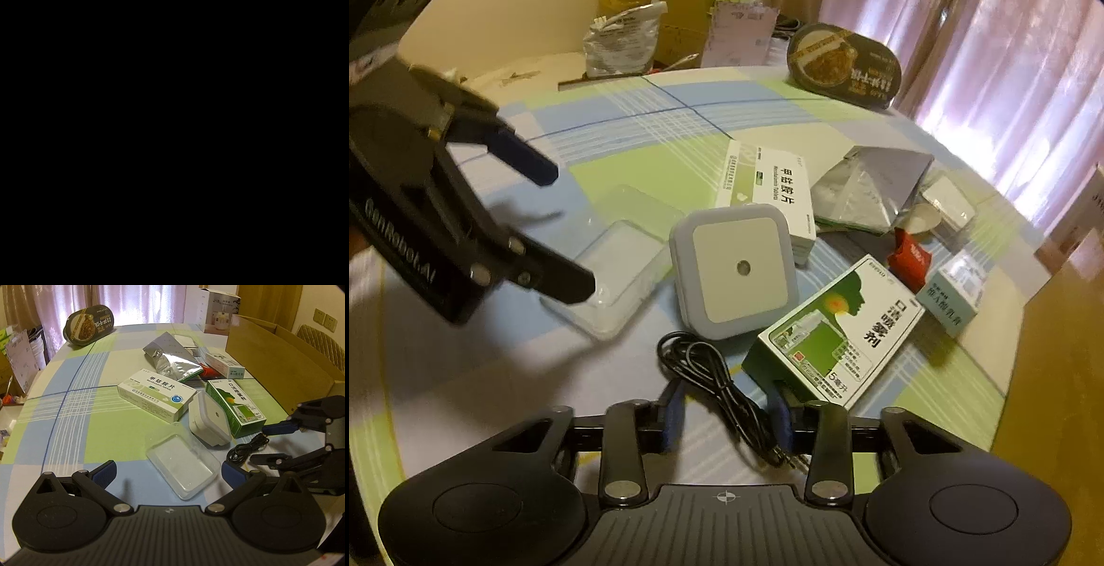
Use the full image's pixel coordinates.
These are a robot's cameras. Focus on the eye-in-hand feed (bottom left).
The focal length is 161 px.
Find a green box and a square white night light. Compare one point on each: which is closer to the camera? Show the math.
Green box: at (237, 406), depth ≈ 23.8 cm
Square white night light: at (209, 420), depth ≈ 18.6 cm
Depths: 18.6 < 23.8
Closer: square white night light
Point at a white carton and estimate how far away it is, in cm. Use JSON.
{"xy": [219, 313], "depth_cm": 49.3}
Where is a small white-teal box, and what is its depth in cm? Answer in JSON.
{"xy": [224, 366], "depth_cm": 29.4}
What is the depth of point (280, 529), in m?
0.039
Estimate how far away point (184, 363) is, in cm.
30.1
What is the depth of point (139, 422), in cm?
24.7
